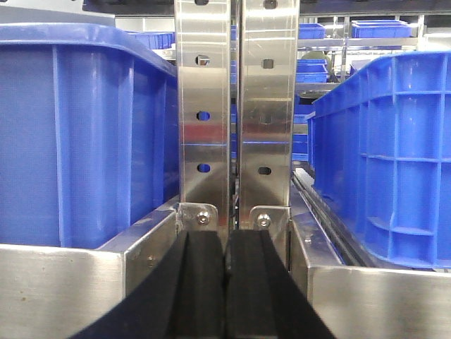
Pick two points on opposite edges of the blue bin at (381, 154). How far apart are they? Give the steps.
Real size ~ 16.2 cm
Endpoints: (381, 57), (381, 258)
Size in pixels = 258 - 57 = 201 px
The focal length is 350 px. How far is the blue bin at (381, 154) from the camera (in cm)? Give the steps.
Distance from the camera = focal length * real size / size in pixels = 350 * 16.2 / 201 = 28.2 cm
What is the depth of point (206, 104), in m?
0.310
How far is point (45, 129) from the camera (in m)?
0.257
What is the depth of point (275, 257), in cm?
9.4
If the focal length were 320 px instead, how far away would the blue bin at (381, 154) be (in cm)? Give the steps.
Distance from the camera = focal length * real size / size in pixels = 320 * 16.2 / 201 = 25.8 cm
